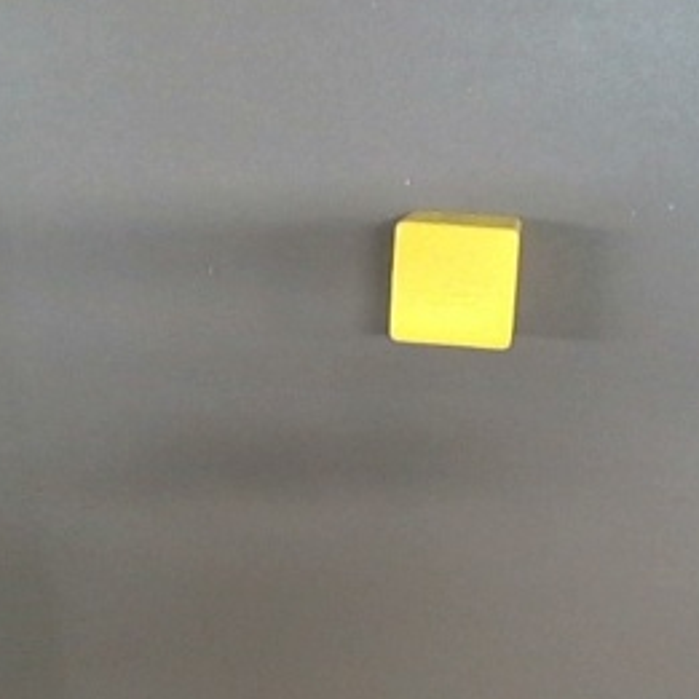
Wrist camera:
Operator: I'm about to grab the yellow block. How wide is it?
Robot: It measures about 5.0 centimetres.
